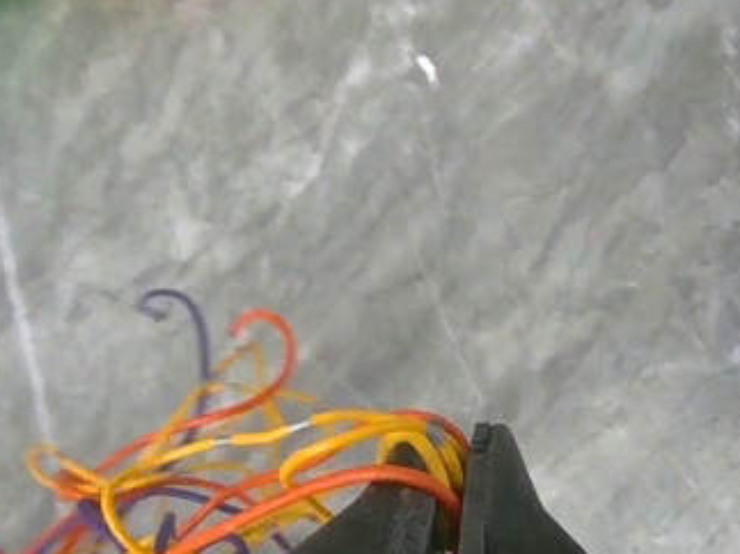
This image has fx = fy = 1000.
> Would you say the surface at 516,179 lies more than 60 cm from where the camera is?
no
> Can you tell me whether the surface at 550,312 or the surface at 163,303 is closer to the camera?
the surface at 550,312
> What depth would a depth sensor at the camera report for the surface at 143,145? Give it in cm.
30.3 cm
> How much distance lies between the surface at 550,312 and the surface at 163,303, point to point? Give it in cm.
11.9 cm
> Between the surface at 516,179 and the surface at 326,81, how far is it? Give it in cm.
6.1 cm
> Can you tell how far the surface at 266,429 is from the camera? Give it in cm.
28.1 cm
